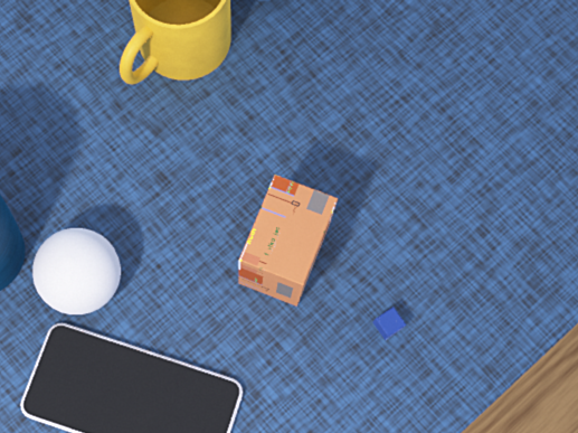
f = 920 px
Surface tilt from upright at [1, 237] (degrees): 1
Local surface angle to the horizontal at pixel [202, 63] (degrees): 90
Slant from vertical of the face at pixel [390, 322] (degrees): 90
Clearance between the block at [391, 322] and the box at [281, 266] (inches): 2.4
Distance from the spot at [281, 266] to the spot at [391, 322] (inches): 4.3
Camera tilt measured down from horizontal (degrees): 72
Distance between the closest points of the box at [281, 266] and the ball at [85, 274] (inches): 3.6
